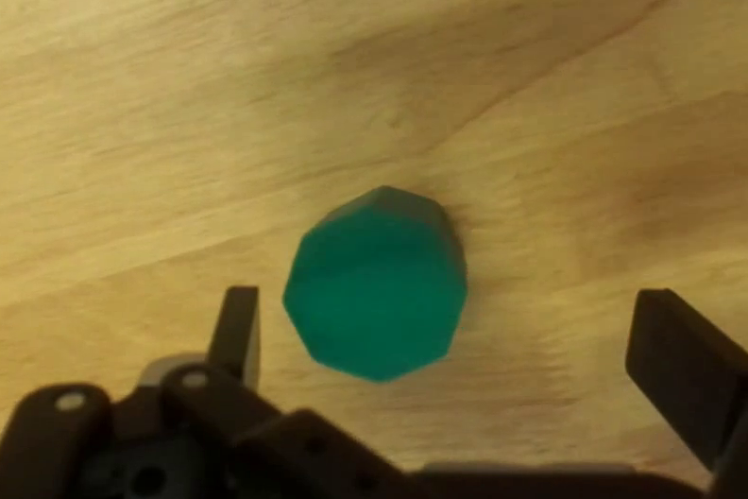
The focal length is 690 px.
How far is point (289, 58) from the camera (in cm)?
18.1
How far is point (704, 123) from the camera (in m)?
0.164
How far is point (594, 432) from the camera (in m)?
0.181
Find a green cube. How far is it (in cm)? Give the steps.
Pixel: (378, 296)
Edge pixels: (294, 256), (462, 309)
Apparent span = √((462 - 294)² + (309 - 256)²) = 176 px
Real span ≈ 3.7 cm
Depth = focal length · real span / apparent span = 690 · 3.7 / 176 = 14.5 cm
